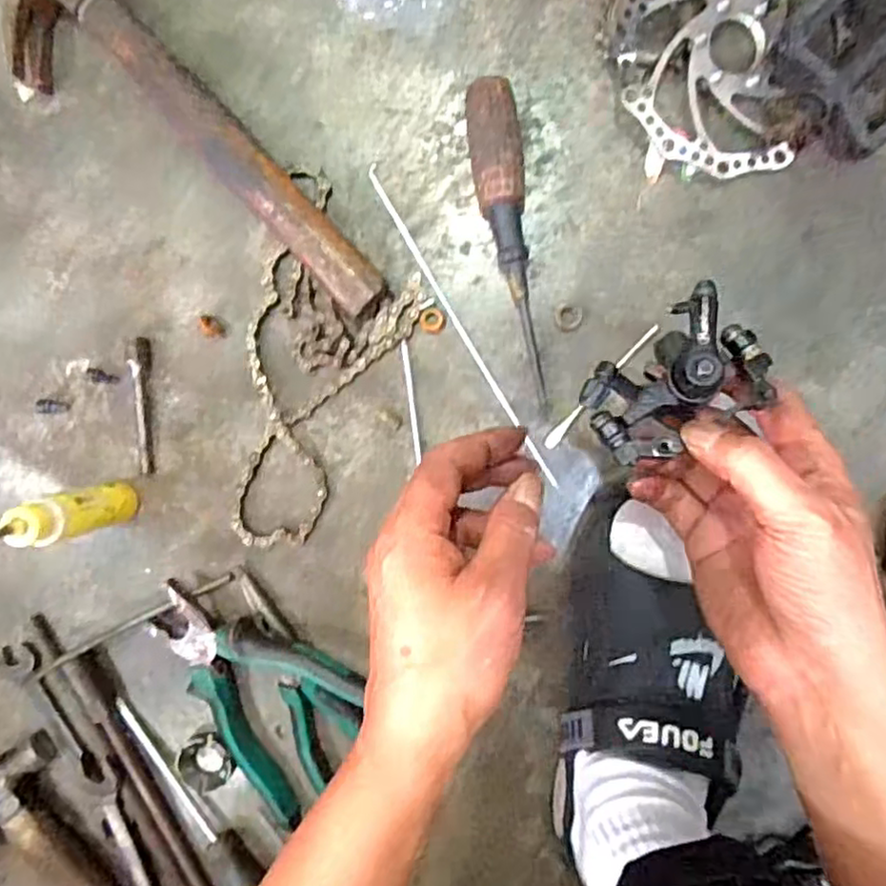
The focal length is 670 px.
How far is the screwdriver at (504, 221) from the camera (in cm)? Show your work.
Opposite edges: (504, 76), (541, 412)
True size across the line of sight ≈ 21.6 cm
Apparent size = √((541 − 504)² + (412 − 76)²) = 338 px
Distance = focal length × true size ÷ apparent size = 670 × 21.6 ÷ 338 = 42.8 cm
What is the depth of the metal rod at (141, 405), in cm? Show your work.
Opposite edges: (139, 336), (143, 476)
True size across the line of sight ≈ 9.7 cm
Apparent size = √((143 − 139)² + (476 − 336)²) = 140 px
Distance = focal length × true size ÷ apparent size = 670 × 9.7 ÷ 140 = 46.4 cm
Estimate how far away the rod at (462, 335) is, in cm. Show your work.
Opposite edges: (368, 167), (553, 488)
True size across the line of sight ≈ 25.0 cm
Apparent size = √((553 − 368)² + (488 − 167)²) = 370 px
Distance = focal length × true size ÷ apparent size = 670 × 25.0 ÷ 370 = 45.3 cm
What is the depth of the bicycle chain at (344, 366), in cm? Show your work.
Opposite edges: (312, 275), (242, 542)
True size across the line of sight ≈ 18.7 cm
Apparent size = √((312 − 242)² + (542 − 275)²) = 276 px
Distance = focal length × true size ÷ apparent size = 670 × 18.7 ÷ 276 = 45.4 cm
